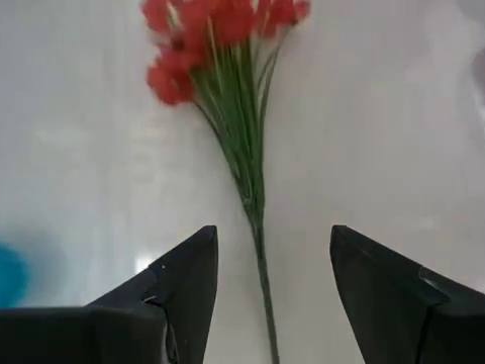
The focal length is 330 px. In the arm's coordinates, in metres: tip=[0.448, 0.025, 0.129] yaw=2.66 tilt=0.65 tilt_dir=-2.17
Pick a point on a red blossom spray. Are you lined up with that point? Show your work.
Red blossom spray: pixel (221, 61)
Where the gripper would land, going straight down: (245, 265)
Gap right in the image ≈ -0.018 m
Gap up in the image ≈ 0.138 m
Image right, in the arm's axes = (cos(yaw), sin(yaw)) = (cos(2.66), sin(2.66)) = (-0.886, 0.463)
Image up, in the arm's axes = (-sin(yaw), cos(yaw)) = (-0.463, -0.886)
Move = gap right × image right + gap up × image up = -0.018 × (-0.886, 0.463) + 0.138 × (-0.463, -0.886) = (-0.048, -0.131) m
New position = tip + move = (0.448, 0.025) + (-0.048, -0.131) = (0.400, -0.106) m
Length of the move = √((-0.048)² + (-0.131)²) = 0.140 m
Lined up (within 0.02 m)? 0.140 ≥ 0.02, so no
